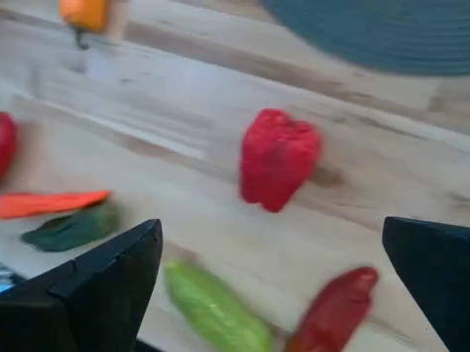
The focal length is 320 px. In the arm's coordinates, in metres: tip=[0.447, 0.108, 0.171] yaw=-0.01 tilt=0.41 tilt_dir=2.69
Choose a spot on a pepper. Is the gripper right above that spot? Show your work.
Pepper: at (279, 155)
Where the gripper would land: (332, 163)
Error right in the picture ~ -0.030 m
Error up in the picture ~ 0.012 m
Picture right, in the arm's axes = (cos(yaw), sin(yaw)) = (cos(-0.01), sin(-0.01)) = (1.000, -0.010)
Picture up, in the arm's axes = (-sin(yaw), cos(yaw)) = (0.010, 1.000)
Move = error right * picture right + error up * picture up = -0.030 * (1.000, -0.010) + 0.012 * (0.010, 1.000) = (-0.030, 0.012) m
New position = tip + move = (0.447, 0.108) + (-0.030, 0.012) = (0.417, 0.120) m
Distance to move = sqrt((-0.030)**2 + 0.012**2) = 0.032 m
Lined up (within 0.02 m)? 0.032 >= 0.02, so no
